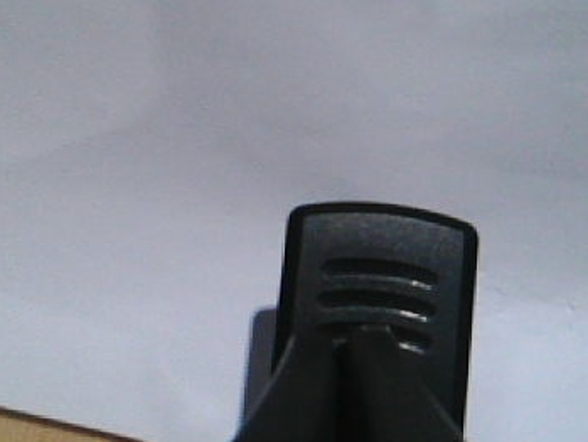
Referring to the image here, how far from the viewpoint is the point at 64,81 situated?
24.7 centimetres

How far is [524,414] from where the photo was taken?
8.26 inches

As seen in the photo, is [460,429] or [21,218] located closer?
[460,429]

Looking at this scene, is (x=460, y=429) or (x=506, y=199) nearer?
(x=460, y=429)

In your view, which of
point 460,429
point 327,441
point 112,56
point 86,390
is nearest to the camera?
point 327,441

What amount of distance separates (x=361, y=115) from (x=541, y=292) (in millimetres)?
71

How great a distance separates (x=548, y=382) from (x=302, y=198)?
0.08 metres

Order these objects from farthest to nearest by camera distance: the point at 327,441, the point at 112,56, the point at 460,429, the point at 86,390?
the point at 112,56
the point at 86,390
the point at 460,429
the point at 327,441

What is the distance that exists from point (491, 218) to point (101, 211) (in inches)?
4.20

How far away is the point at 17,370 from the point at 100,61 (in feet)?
0.30

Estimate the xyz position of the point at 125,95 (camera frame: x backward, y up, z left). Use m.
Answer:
(-0.245, 0.037, 0.049)

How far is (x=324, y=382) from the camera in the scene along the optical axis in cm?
9.9

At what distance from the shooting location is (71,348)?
21.5cm

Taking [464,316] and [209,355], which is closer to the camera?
[464,316]

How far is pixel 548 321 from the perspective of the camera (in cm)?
21.9

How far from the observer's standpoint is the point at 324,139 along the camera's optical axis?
23.8 cm

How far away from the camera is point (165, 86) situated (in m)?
0.24

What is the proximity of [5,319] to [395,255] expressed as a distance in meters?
0.13

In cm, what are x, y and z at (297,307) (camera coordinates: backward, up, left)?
(-13.4, -1.4, -0.1)

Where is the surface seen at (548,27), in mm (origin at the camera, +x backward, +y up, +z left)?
(-254, 60, -79)

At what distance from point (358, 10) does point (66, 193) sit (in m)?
0.10

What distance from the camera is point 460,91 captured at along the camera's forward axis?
0.803ft

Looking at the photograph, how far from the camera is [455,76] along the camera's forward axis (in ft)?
0.81
